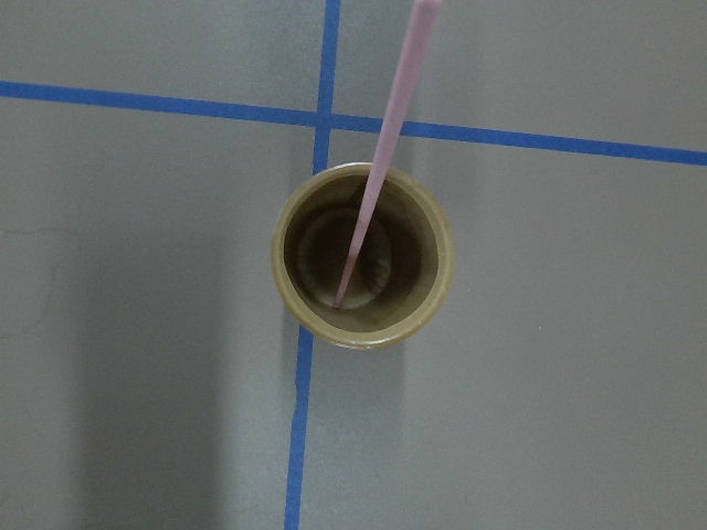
1. How far does the camera sit from the surface at column 455, row 459? Answer in a sentence.
The surface at column 455, row 459 is at a depth of 0.360 m.
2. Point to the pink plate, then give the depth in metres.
No pink plate in view, so I can't say.
3. At which pixel can you see the pink chopstick, and how far away, in metres?
column 381, row 155, 0.206 m
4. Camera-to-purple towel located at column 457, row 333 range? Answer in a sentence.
I can't answer that: there isn't a purple towel in the photo.
5. Locate a mustard-yellow cup with one point.
column 442, row 266
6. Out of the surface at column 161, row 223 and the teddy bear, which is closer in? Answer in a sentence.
There isn't a teddy bear in this view.
